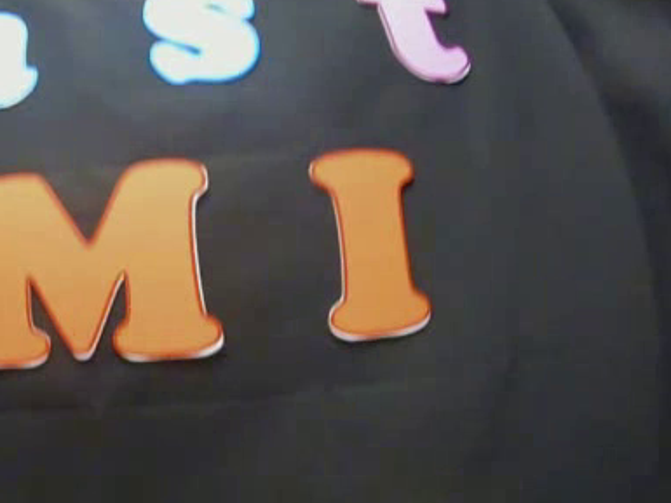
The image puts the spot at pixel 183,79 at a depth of 79.4 cm.
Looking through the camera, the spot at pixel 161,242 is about 70.5 cm away.
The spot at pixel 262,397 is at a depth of 68.5 cm.
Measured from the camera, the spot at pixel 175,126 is 76.4 cm away.
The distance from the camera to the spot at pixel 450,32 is 96.1 cm.
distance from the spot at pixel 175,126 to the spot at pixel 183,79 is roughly 9.7 cm
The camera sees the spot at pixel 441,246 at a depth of 81.2 cm.
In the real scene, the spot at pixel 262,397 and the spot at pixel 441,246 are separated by 34.7 cm, point to point.
